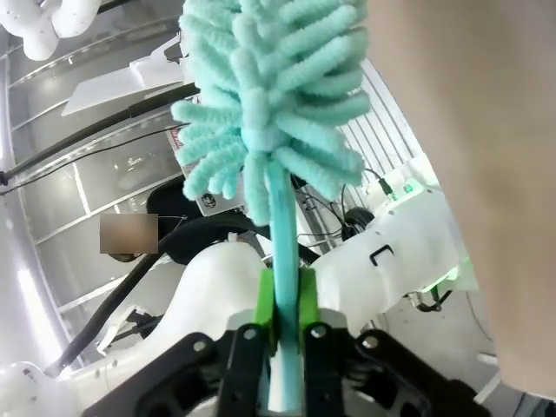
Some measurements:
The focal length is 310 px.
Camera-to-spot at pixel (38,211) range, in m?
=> 2.37 meters
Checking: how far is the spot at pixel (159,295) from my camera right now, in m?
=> 2.41 meters
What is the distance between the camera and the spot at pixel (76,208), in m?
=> 2.51 meters
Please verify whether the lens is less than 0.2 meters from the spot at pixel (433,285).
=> No
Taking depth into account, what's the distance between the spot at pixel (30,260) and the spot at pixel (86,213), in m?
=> 0.75 meters
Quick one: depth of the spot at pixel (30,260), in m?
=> 2.27 meters
